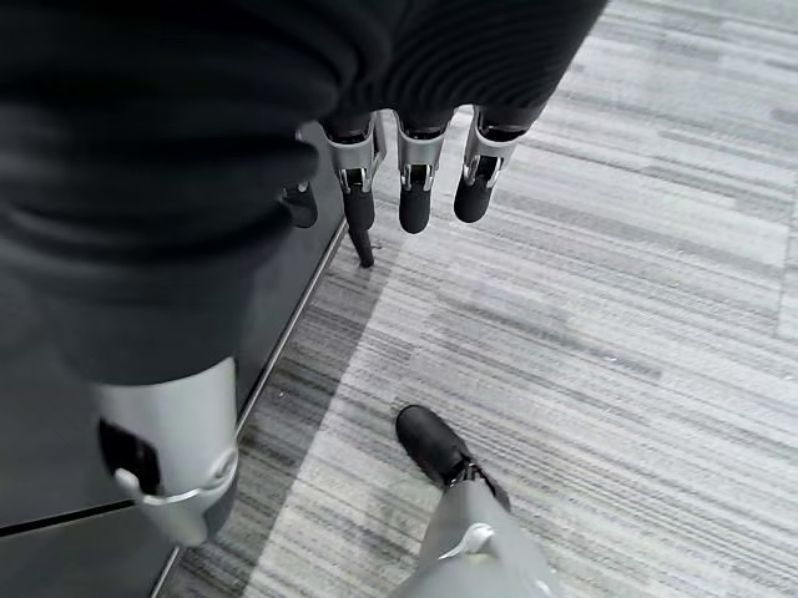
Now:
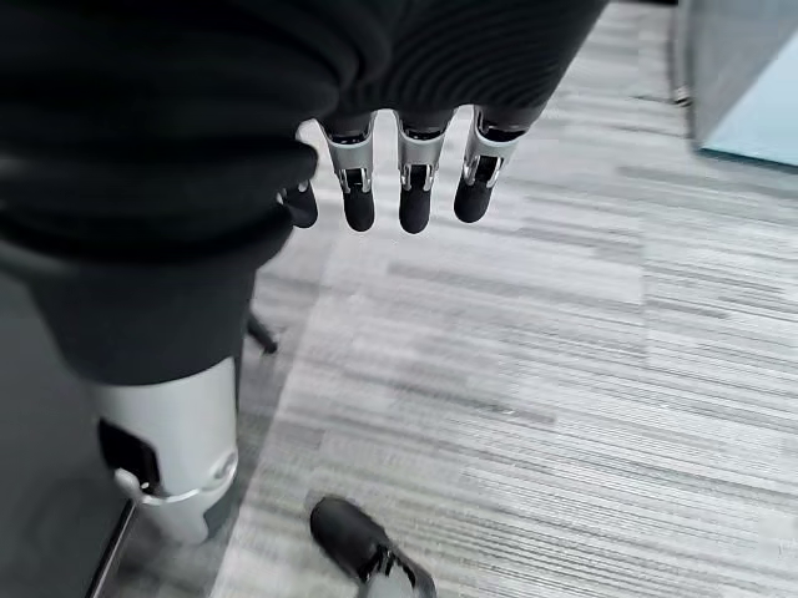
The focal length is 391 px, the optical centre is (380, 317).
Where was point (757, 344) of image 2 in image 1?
out of view
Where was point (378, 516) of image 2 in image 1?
[460, 430]
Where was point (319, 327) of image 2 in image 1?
[416, 247]
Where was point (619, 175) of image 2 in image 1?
[774, 119]
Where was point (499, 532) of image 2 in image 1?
[582, 469]
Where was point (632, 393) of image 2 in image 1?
[754, 358]
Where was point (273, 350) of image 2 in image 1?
[370, 264]
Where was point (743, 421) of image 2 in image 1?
out of view
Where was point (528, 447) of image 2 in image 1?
[626, 396]
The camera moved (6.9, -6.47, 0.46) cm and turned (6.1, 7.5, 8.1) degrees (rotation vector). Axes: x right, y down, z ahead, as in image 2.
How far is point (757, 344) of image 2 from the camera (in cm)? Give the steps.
Match in image 1: out of view, so can't triangulate
Depth ≈ 61.3 cm
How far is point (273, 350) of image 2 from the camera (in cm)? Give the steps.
Match in image 1: (370, 264)
Lens distortion: small
Without the rotation = (370, 264) rotated by (-6.1, -7.5, -8.1) degrees = (314, 311)
Disparity in x = 314 − 273 = 41 px
Pixels from centre = 314 − 380 = -66 px
Depth = (focal length × move right − pixels from centre × move ahead) / disparity = (391 × 6.9 − (-66) × 0.46) / 41 = (2697.9 − (-30.36)) / 41 = 2728.26 / 41 = 66.5 cm
